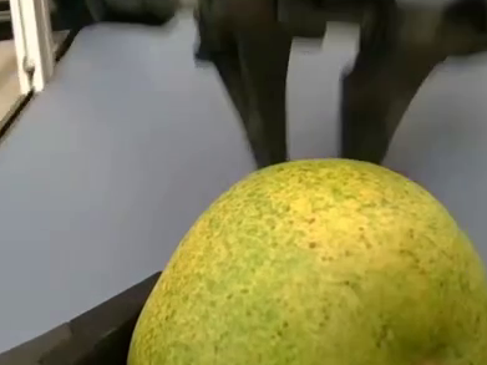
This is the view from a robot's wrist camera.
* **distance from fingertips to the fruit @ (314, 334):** 2.0 inches
